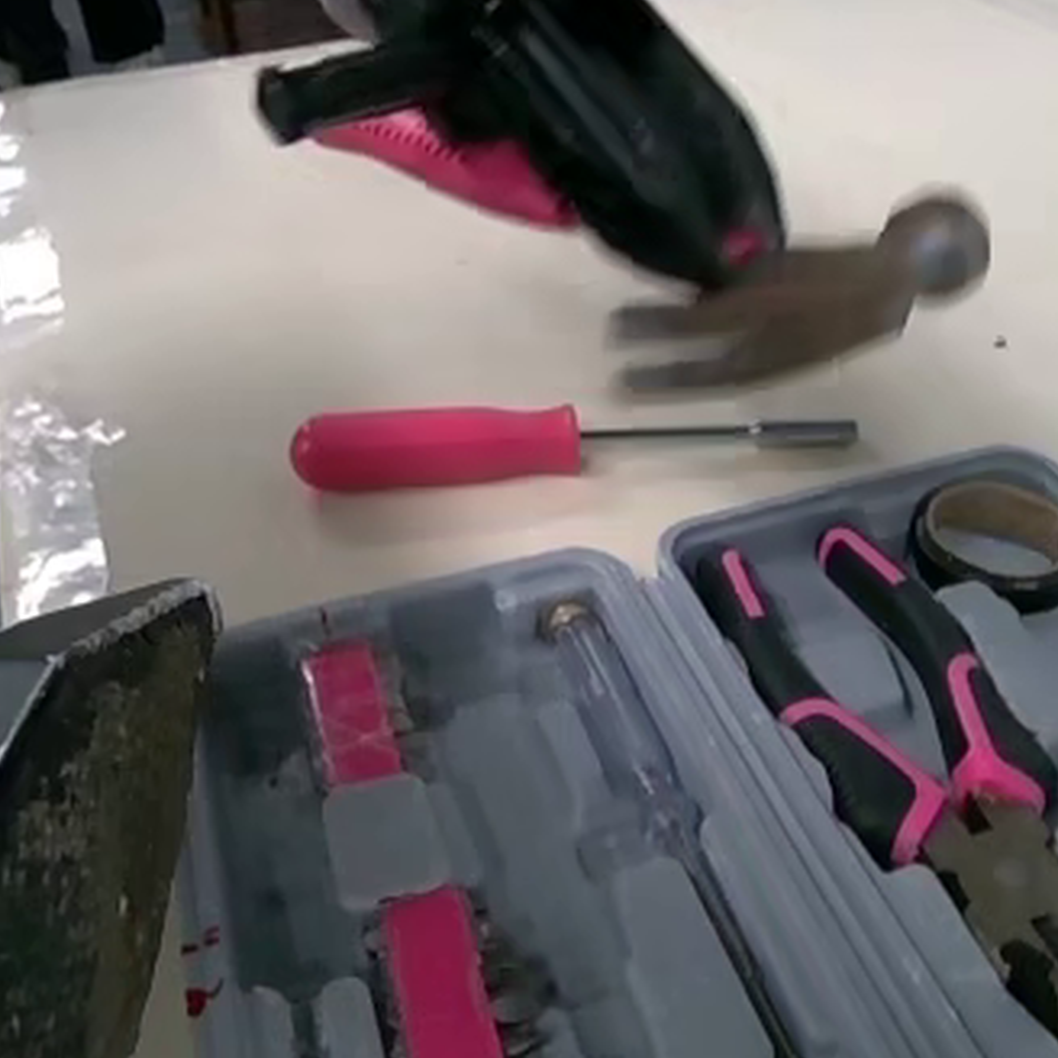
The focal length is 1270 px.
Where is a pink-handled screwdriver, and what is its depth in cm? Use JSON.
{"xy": [417, 446], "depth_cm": 37.9}
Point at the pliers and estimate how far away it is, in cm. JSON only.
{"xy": [975, 824], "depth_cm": 26.2}
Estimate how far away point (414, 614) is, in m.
0.315
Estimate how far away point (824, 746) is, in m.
0.273
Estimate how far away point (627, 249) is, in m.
0.235
